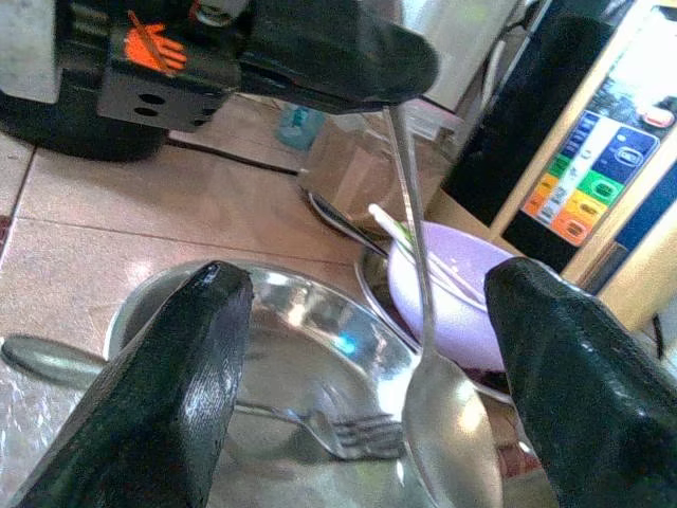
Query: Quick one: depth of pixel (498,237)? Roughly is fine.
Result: 41 cm
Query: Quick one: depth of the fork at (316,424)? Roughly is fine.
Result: 21 cm
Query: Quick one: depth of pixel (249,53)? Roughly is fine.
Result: 10 cm
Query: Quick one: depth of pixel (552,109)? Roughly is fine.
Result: 38 cm
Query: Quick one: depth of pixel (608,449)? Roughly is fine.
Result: 6 cm
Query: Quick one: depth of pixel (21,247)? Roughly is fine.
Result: 23 cm
